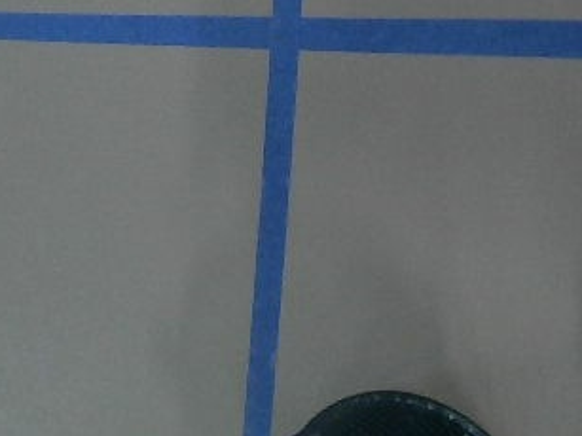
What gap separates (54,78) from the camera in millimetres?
311

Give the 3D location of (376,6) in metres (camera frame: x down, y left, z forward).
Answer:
(-0.061, -0.025, 0.251)

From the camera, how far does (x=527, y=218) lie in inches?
9.25

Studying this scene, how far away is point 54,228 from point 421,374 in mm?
144

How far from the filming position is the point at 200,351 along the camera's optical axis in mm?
290

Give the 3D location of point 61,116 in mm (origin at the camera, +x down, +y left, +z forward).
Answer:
(-36, 81, 310)

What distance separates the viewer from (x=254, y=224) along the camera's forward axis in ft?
0.906

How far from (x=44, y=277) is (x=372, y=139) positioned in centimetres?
13.8

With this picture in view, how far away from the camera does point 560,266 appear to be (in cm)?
23.2

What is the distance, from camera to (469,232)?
24.3 centimetres

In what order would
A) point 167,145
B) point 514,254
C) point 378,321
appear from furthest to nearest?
point 167,145 → point 378,321 → point 514,254

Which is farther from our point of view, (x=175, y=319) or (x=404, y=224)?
(x=175, y=319)

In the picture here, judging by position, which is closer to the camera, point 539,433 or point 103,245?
point 539,433

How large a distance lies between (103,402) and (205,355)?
0.048 meters

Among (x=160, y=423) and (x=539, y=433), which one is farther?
(x=160, y=423)

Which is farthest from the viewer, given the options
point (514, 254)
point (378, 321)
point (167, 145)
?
point (167, 145)

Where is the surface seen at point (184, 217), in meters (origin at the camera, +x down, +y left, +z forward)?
(0.000, 0.035, 0.288)

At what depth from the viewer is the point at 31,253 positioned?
0.322 meters

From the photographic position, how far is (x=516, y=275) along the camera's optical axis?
0.238 m

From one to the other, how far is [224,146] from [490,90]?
0.286 ft

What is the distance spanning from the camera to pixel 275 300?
0.900 ft

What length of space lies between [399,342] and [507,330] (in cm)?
3.2

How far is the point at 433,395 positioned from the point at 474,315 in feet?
0.089
